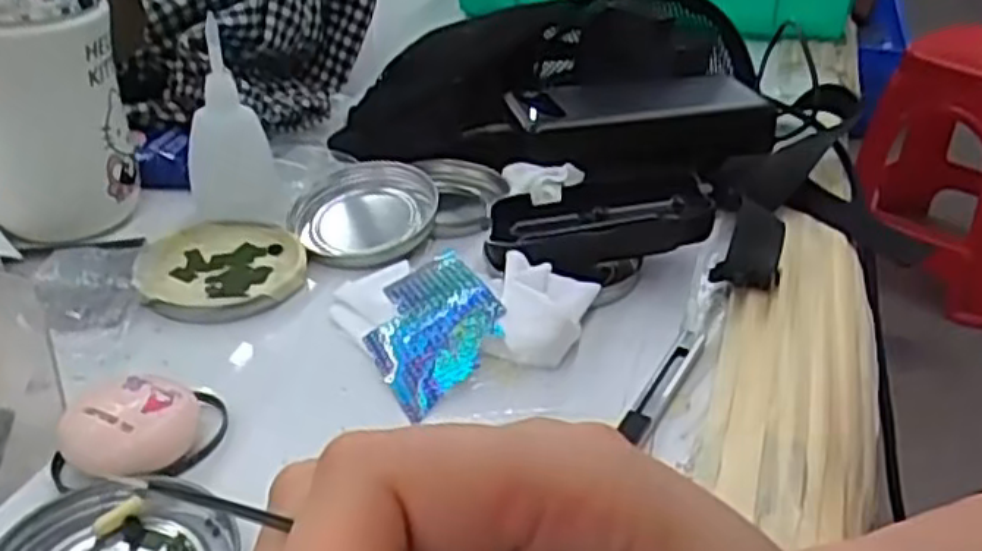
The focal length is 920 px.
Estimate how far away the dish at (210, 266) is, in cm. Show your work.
Opposite edges: (132, 271), (307, 271)
Real size ≈ 8.6 cm
Size in the image = 307 - 132 = 175 px
Distance from the camera = focal length * real size / size in the image = 920 * 8.6 / 175 = 45.2 cm
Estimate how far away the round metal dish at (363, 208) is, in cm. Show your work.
Opposite edges: (289, 214), (436, 214)
Real size ≈ 7.8 cm
Size in the image = 436 - 289 = 147 px
Distance from the camera = focal length * real size / size in the image = 920 * 7.8 / 147 = 48.8 cm
